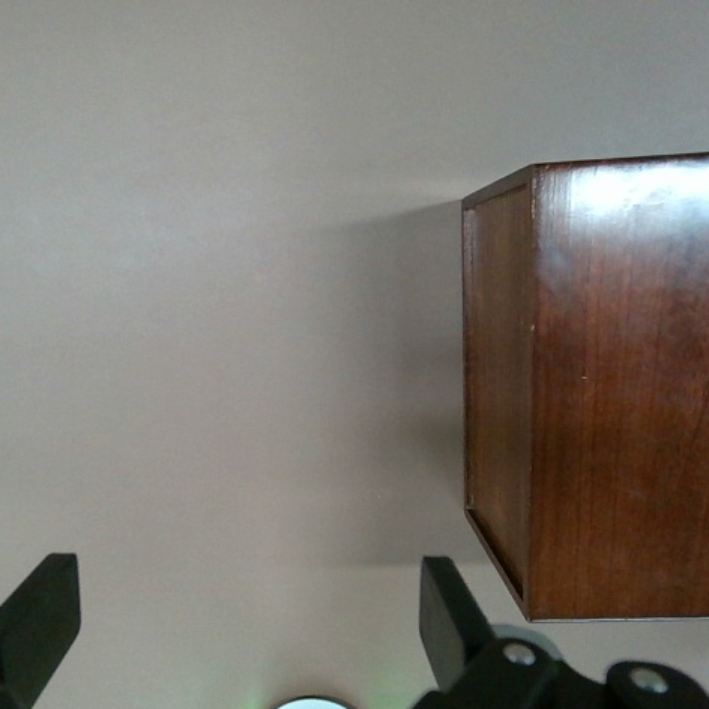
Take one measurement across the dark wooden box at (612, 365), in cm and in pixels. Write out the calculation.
Real span ≈ 33.7 cm
Endpoints: (612, 161), (612, 616)
Span in pixels = 616 − 161 = 455 px
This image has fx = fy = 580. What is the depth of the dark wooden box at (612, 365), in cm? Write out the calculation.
Depth = focal length × real span / span in pixels = 580 × 33.7 / 455 = 43.0 cm
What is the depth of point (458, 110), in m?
0.591
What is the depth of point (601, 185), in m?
0.396
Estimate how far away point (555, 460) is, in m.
0.428
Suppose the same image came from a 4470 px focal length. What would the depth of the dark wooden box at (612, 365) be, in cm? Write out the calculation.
Depth = focal length × real span / span in pixels = 4470 × 33.7 / 455 = 331.1 cm
